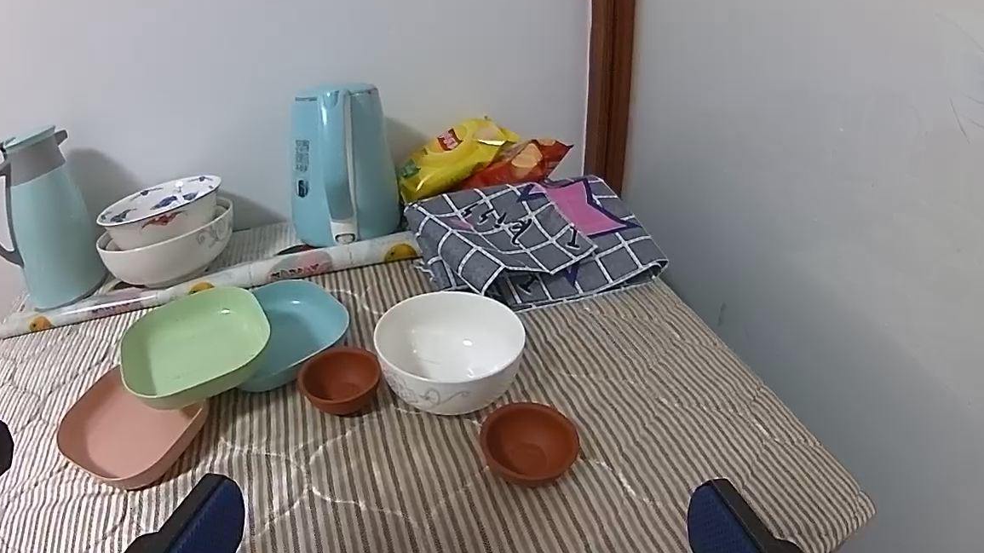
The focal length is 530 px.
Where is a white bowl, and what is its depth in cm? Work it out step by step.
Location: (448, 351)
Endpoints: (376, 352), (522, 352)
Size in the image = 522 - 376 = 146 px
True size: about 11.9 cm
Depth = focal length * true size / size in the image = 530 * 11.9 / 146 = 43.2 cm
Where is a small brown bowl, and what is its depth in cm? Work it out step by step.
Location: (529, 443)
Endpoints: (480, 443), (578, 443)
Size in the image = 578 - 480 = 98 px
True size: about 7.3 cm
Depth = focal length * true size / size in the image = 530 * 7.3 / 98 = 39.5 cm
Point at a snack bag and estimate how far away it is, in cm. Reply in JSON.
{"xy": [472, 143], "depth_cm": 69.5}
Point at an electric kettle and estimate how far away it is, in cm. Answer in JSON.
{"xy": [344, 189], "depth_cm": 56.8}
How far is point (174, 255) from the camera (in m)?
0.547
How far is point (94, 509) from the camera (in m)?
0.330
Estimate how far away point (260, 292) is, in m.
0.539
